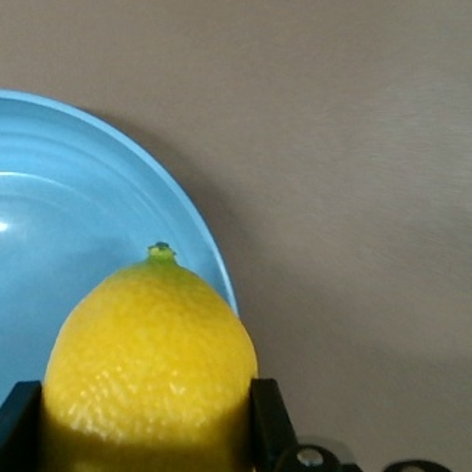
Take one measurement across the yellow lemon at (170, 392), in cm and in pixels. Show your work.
Physical span ≈ 5.1 cm
Edge pixels: (42, 392), (248, 392)
Span in pixels = 248 − 42 = 206 px
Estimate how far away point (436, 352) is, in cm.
21.4
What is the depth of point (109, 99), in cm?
22.4
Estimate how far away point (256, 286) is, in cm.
22.0
